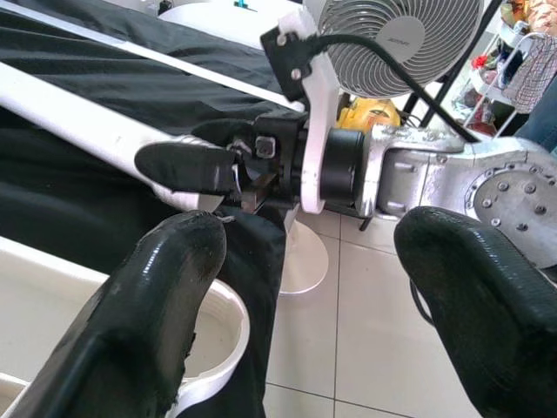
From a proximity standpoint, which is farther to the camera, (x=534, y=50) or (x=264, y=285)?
(x=534, y=50)

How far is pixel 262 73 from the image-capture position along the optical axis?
440mm

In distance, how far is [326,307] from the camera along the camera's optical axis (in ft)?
3.04

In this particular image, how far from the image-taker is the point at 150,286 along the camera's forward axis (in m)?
0.06

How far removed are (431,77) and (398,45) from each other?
0.231 ft

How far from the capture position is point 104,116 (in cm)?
24.5

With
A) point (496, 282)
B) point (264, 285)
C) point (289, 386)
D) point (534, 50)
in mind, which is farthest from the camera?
point (534, 50)

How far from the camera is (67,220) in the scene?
0.654 ft

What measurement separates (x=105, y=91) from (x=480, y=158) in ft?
0.97

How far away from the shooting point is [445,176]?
0.615ft

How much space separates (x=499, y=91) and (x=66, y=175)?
1452mm

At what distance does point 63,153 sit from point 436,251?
0.25 metres

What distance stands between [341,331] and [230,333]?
2.533ft

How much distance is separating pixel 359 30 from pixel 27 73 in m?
0.40

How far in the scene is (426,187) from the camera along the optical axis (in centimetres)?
19.2

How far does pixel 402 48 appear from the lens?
18.88 inches

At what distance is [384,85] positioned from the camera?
0.54 metres

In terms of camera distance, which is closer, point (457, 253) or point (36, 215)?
point (457, 253)

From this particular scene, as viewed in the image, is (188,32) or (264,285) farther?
(188,32)

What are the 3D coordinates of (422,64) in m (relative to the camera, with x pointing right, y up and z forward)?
(0.193, 0.213, 0.493)

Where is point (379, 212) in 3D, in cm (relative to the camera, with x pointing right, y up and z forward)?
(5.5, 0.0, 20.7)

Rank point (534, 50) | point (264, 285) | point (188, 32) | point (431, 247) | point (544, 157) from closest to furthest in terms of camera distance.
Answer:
point (431, 247), point (544, 157), point (264, 285), point (188, 32), point (534, 50)

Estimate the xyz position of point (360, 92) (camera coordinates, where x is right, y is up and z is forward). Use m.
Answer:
(0.115, 0.190, 0.546)
